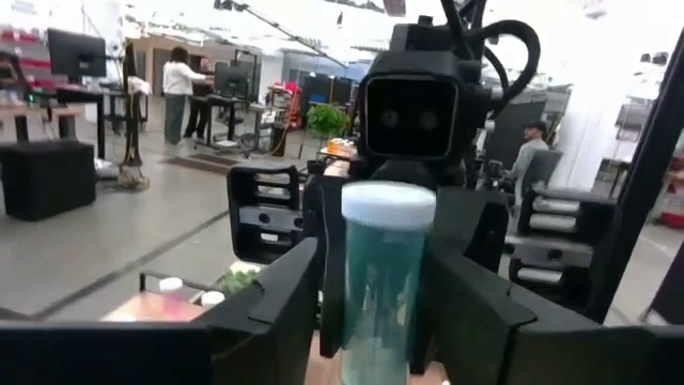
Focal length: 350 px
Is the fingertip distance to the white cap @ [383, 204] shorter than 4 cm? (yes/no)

Yes.

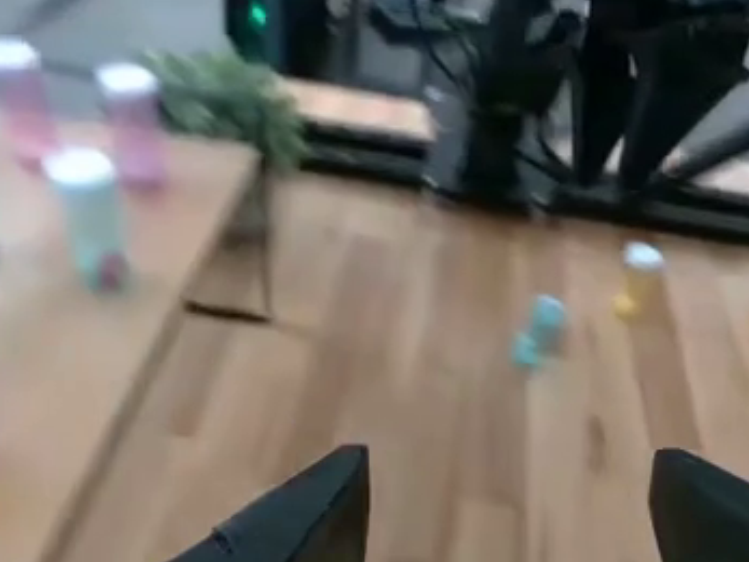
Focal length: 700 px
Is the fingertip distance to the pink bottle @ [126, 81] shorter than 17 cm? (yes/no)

No.

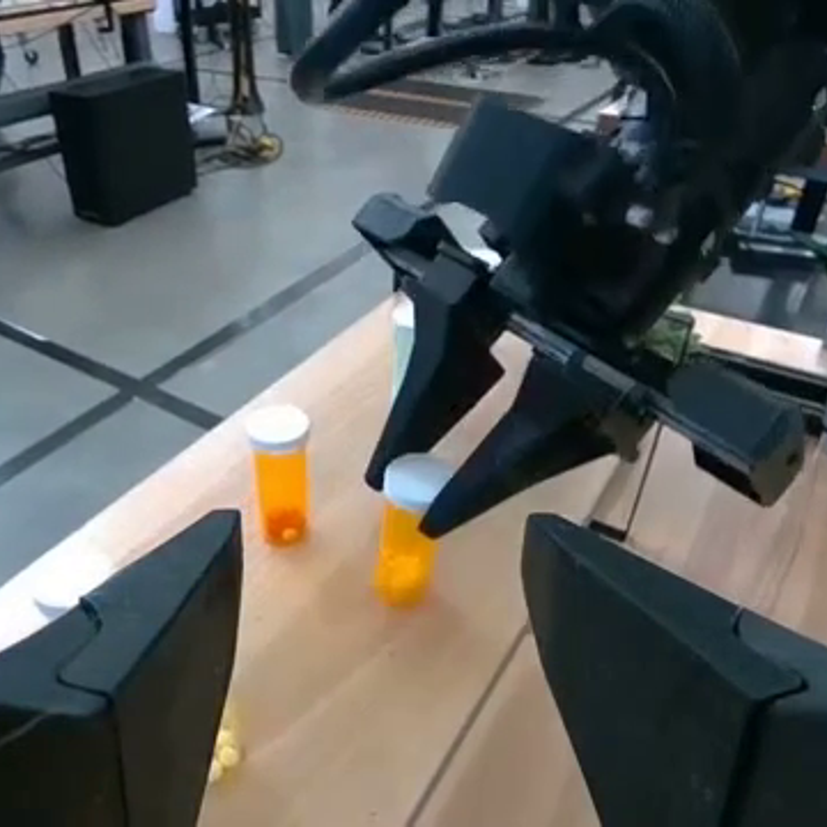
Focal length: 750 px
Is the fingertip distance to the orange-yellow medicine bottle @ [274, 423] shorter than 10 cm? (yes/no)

No.

